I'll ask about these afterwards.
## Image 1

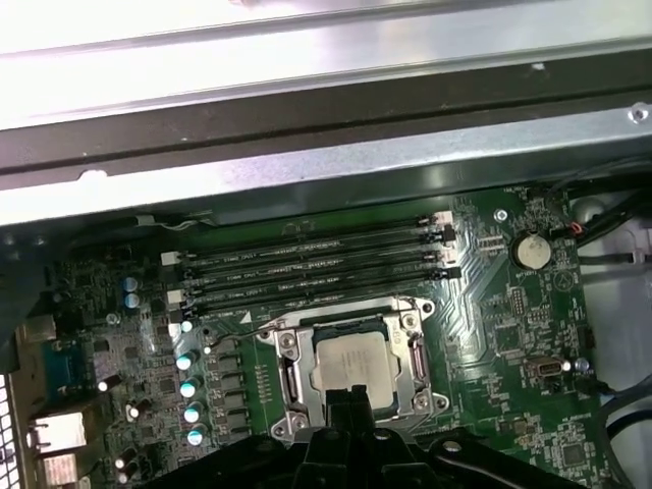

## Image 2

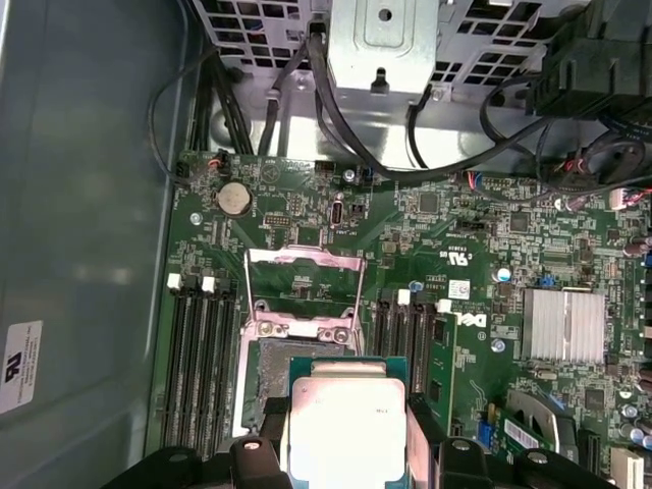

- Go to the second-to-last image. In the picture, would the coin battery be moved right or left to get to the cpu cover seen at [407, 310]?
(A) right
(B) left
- (B)
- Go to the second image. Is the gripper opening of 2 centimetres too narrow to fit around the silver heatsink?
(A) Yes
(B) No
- (A)
